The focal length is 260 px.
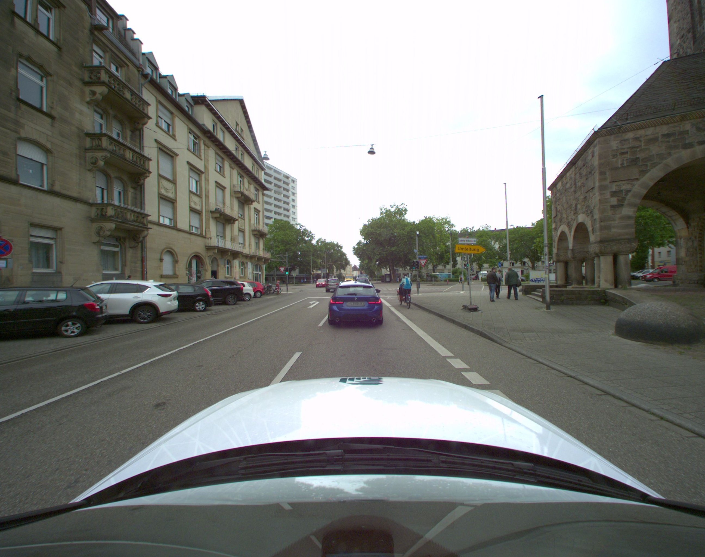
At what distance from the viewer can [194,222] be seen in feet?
77.6

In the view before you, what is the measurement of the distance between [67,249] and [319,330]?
14528 millimetres

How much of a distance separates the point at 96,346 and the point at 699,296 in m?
18.4

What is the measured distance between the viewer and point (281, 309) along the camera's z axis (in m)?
14.1

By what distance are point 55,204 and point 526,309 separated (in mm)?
21513

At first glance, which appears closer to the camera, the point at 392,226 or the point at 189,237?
the point at 189,237

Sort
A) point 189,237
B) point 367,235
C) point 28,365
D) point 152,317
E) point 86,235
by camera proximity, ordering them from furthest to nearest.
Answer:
1. point 367,235
2. point 189,237
3. point 86,235
4. point 152,317
5. point 28,365

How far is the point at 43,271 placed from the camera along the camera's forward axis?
1224cm

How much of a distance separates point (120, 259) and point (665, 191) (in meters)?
30.1

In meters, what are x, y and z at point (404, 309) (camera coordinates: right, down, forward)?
(2.37, 1.59, 13.27)

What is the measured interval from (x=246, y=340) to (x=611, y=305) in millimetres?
12592

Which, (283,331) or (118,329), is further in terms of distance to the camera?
(118,329)

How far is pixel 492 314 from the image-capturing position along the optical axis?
9534mm

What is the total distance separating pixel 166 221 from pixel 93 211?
617 centimetres

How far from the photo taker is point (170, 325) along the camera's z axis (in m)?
10.3

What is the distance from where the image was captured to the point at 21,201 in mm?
11256

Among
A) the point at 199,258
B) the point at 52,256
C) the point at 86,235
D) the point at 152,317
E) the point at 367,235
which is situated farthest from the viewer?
the point at 367,235

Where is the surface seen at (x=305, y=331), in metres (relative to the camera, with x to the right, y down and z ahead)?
(-1.53, 1.58, 7.73)

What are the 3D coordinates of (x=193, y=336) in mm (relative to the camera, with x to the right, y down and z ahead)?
(-4870, 1732, 7823)

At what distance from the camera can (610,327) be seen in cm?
639

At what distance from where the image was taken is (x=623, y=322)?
18.6 ft

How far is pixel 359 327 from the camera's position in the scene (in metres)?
8.10

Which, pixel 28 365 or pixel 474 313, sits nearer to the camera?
pixel 28 365
